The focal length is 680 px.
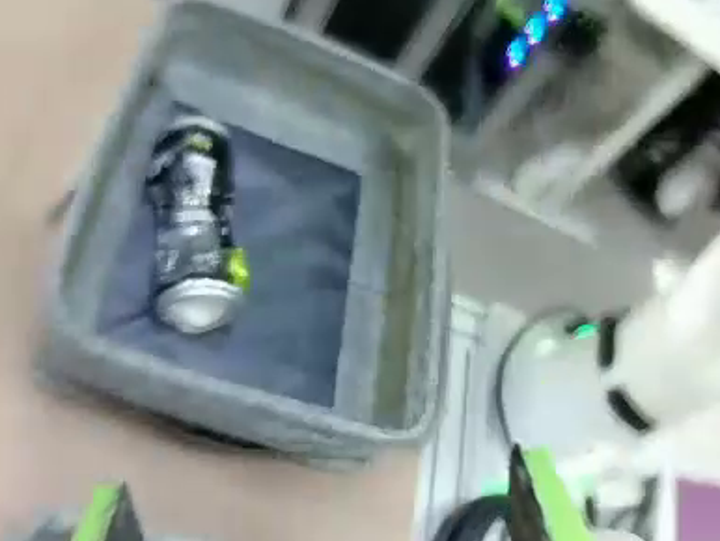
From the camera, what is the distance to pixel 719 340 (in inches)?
18.50

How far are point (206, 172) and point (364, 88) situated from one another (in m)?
0.16

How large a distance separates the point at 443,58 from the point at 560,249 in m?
0.67

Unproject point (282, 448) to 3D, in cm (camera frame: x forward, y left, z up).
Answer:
(37.0, 4.3, -10.0)

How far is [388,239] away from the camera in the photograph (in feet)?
1.68

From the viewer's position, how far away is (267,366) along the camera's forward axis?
427mm

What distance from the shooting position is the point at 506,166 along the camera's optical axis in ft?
6.71

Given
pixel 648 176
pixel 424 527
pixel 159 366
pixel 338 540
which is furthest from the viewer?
pixel 648 176

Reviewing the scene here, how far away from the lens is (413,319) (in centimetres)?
43.7

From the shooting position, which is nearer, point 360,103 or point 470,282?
point 360,103

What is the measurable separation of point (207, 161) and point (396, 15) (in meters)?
1.47

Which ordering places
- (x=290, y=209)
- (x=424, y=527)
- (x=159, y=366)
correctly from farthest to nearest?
(x=424, y=527) > (x=290, y=209) > (x=159, y=366)

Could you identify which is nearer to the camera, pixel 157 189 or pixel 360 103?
pixel 157 189

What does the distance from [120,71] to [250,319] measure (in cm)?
23.1

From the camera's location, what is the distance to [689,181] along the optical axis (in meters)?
2.14

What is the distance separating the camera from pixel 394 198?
53.2 cm

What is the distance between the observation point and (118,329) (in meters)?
0.39

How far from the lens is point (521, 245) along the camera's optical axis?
1898 millimetres

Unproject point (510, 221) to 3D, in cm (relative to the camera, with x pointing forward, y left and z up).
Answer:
(192.8, -43.5, 14.4)

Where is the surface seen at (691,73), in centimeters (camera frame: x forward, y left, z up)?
(154.4, -85.0, 50.5)

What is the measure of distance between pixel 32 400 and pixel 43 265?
0.293ft

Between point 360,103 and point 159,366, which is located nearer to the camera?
point 159,366

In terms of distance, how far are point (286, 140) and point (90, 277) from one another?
19.8 cm
